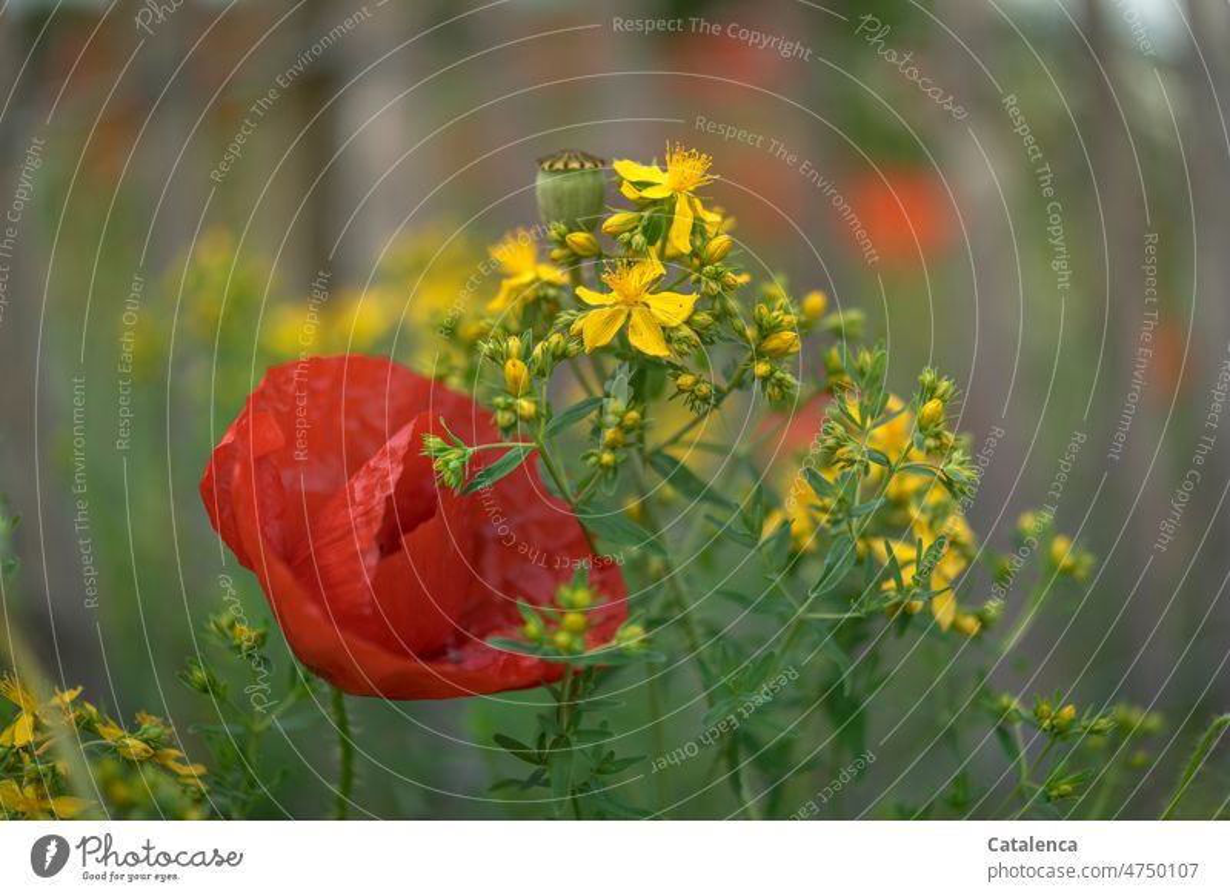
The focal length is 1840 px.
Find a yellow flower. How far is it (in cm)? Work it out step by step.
Location: (634, 308)
Opposite edges: (578, 318), (695, 300)
Size in the image = sqrt((695 - 578)^2 + (318 - 300)^2) = 118 px
True size: about 2.0 cm
Distance from the camera = focal length * true size / size in the image = 1840 * 2.0 / 118 = 31.2 cm
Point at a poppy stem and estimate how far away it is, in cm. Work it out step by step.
Location: (343, 755)
Opposite edges: (339, 687), (345, 818)
Size in the image = sqrt((345 - 339)^2 + (818 - 687)^2) = 131 px
True size: about 2.3 cm
Distance from the camera = focal length * true size / size in the image = 1840 * 2.3 / 131 = 32.3 cm
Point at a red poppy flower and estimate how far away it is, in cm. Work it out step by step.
Location: (392, 534)
Opposite edges: (239, 417), (561, 666)
Size in the image = sqrt((561 - 239)^2 + (666 - 417)^2) = 407 px
True size: about 7.0 cm
Distance from the camera = focal length * true size / size in the image = 1840 * 7.0 / 407 = 31.6 cm
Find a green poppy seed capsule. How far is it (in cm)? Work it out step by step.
Location: (571, 189)
Opposite edges: (565, 149), (577, 229)
Size in the image = sqrt((577 - 565)^2 + (229 - 149)^2) = 81 px
True size: about 1.4 cm
Distance from the camera = focal length * true size / size in the image = 1840 * 1.4 / 81 = 31.8 cm
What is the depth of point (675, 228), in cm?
31.1
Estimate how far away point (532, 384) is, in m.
0.315
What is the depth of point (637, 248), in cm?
30.8
